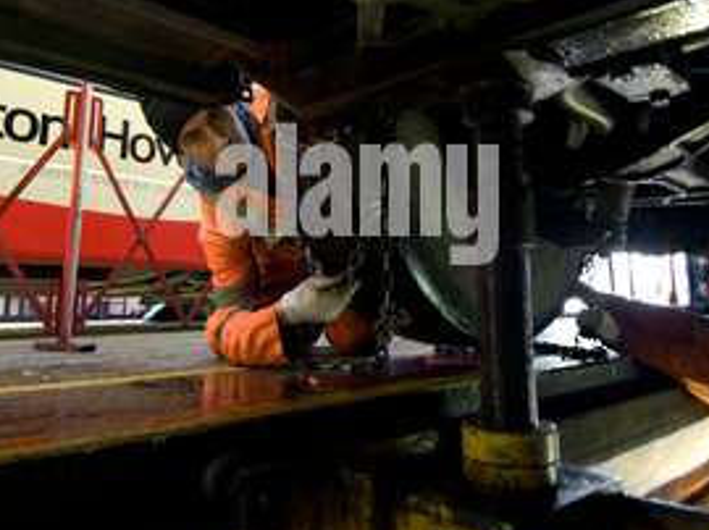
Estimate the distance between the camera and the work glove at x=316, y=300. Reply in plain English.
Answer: The depth at the work glove at x=316, y=300 is 1.29 m.
